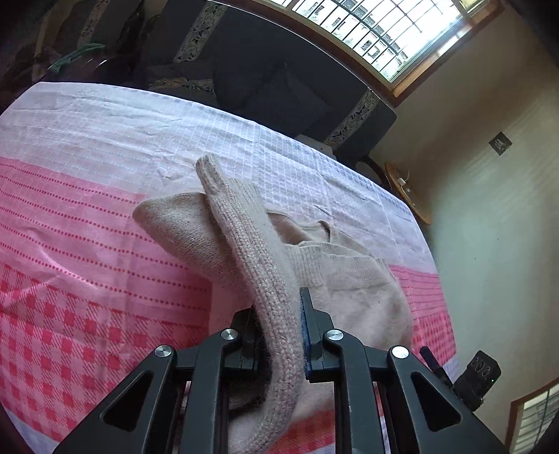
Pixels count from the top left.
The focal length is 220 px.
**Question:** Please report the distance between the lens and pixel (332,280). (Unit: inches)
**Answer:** 11.1

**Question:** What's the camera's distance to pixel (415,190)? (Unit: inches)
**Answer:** 64.0

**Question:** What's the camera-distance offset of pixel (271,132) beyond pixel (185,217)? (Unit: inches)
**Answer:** 13.5

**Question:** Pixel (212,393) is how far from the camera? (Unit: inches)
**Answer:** 1.8

